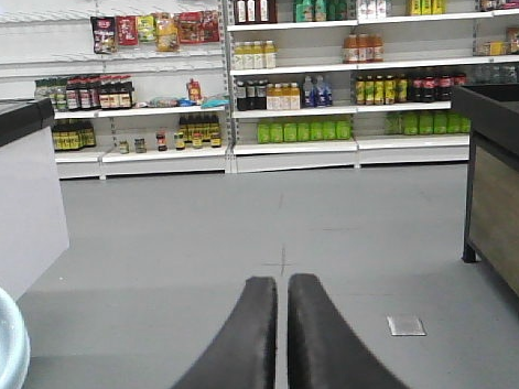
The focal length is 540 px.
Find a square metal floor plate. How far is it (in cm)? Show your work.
Position in the image: (402, 324)
Endpoints: (389, 325), (422, 325)
Size in the image = 422 - 389 = 33 px
Actual size ~ 11.2 cm
Depth = focal length * actual size / size in the image = 540 * 11.2 / 33 = 183.3 cm
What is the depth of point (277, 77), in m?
4.00
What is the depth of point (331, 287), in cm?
216.9
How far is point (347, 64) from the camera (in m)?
3.83
